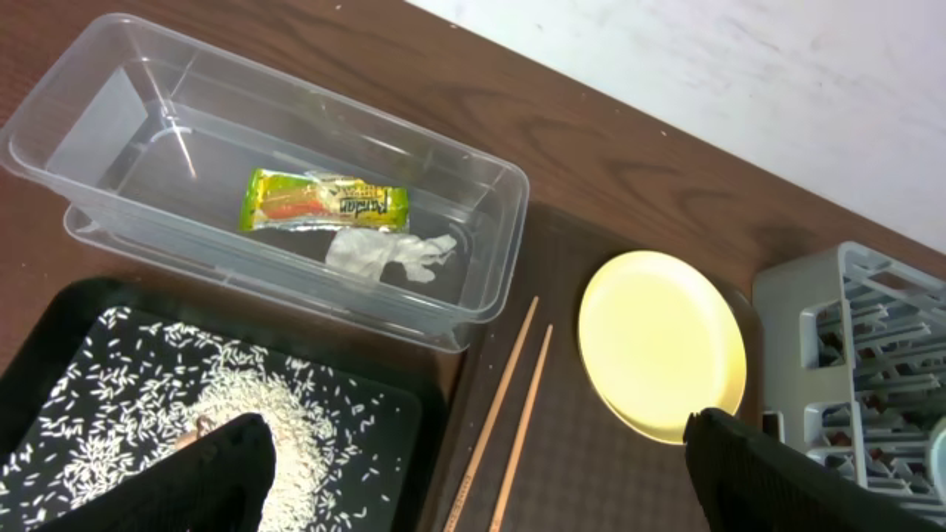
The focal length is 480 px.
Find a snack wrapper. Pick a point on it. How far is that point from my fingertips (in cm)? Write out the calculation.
Where the fingertips would meet: at (471, 436), depth ≈ 9.5 cm
Snack wrapper: at (317, 200), depth ≈ 40.9 cm
Ahead = object depth − fingertip depth = 40.9 − 9.5 = 31.4 cm
Right of the fingertips ≈ -13.5 cm
Down from the fingertips ≈ -9.0 cm
Distance = √(ahead² + right² + down²) = √(31.4² + (-13.5)² + (-9.0)²) = 35.3 cm
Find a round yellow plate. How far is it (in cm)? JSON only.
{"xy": [658, 330], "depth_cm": 48.1}
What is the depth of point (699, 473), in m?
0.090
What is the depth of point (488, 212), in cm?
43.7
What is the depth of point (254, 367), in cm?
36.2
